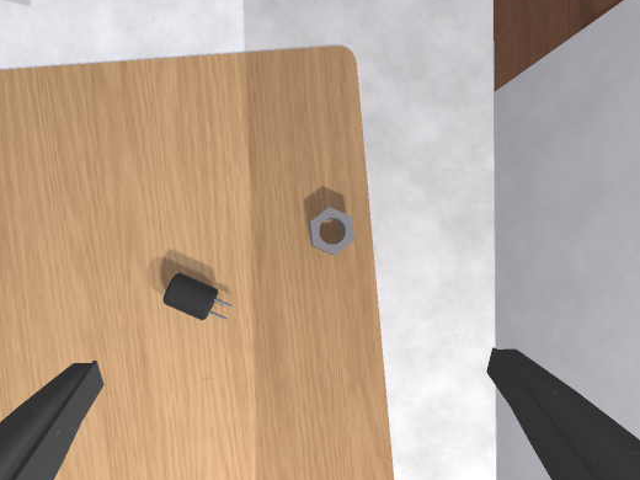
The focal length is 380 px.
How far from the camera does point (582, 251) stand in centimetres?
56.9

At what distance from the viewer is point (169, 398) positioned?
1.136ft

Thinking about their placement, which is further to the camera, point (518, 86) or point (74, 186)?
point (518, 86)

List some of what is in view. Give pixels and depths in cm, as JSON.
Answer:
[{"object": "plug", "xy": [192, 297], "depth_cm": 32.4}, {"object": "nut", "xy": [344, 225], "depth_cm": 35.4}]

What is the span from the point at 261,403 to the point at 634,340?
46.3 centimetres

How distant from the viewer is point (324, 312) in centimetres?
36.7

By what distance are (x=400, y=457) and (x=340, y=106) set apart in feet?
1.153

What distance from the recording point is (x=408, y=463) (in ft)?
1.232

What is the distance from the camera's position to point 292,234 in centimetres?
36.5

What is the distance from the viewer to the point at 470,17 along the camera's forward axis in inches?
15.48

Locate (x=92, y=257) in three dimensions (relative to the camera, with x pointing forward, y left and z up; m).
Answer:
(0.341, 0.215, -0.017)

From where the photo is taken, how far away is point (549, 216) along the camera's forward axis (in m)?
0.635

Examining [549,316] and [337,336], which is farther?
[549,316]

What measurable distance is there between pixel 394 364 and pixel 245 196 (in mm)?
221

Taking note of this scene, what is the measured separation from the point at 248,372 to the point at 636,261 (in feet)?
1.586

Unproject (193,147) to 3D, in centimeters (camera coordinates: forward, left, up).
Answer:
(35.5, 12.1, 8.8)

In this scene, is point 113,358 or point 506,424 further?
point 506,424

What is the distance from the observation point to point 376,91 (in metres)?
0.380
